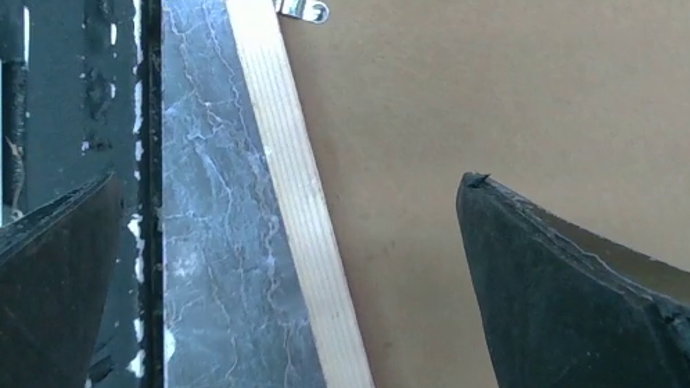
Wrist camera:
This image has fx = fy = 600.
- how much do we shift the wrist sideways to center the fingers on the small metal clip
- 0.2 cm to the right
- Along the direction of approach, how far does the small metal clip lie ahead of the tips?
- 8.4 cm
